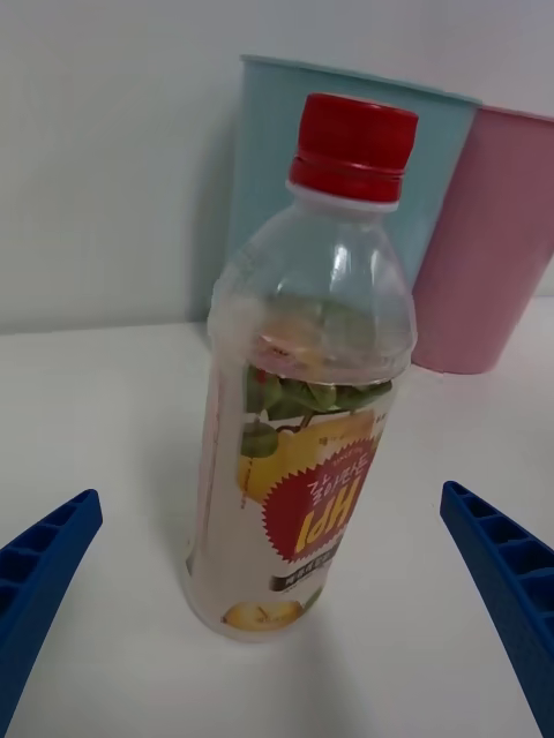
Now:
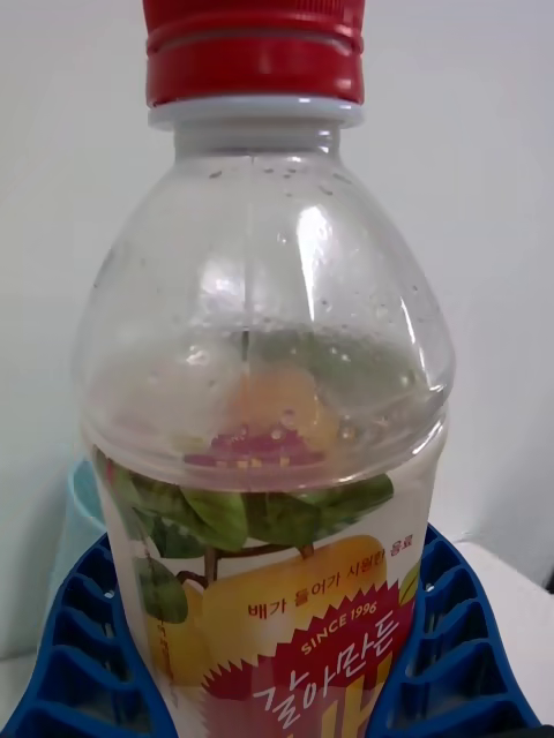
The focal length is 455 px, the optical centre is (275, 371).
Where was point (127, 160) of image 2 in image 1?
out of view
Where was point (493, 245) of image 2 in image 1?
out of view
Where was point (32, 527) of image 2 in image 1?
[200, 175]
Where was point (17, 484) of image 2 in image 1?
[182, 118]
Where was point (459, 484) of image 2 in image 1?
out of view
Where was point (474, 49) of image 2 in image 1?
out of view
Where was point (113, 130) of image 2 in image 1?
out of view
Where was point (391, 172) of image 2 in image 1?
out of view
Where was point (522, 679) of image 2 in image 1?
out of view
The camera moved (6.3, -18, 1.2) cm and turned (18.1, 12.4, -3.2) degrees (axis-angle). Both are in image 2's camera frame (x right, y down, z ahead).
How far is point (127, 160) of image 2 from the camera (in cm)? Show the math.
Match in image 1: out of view, so can't triangulate
Estimated depth ~ 33.2 cm
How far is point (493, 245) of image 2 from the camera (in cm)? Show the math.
Match in image 1: out of view, so can't triangulate
Estimated depth ~ 61.3 cm
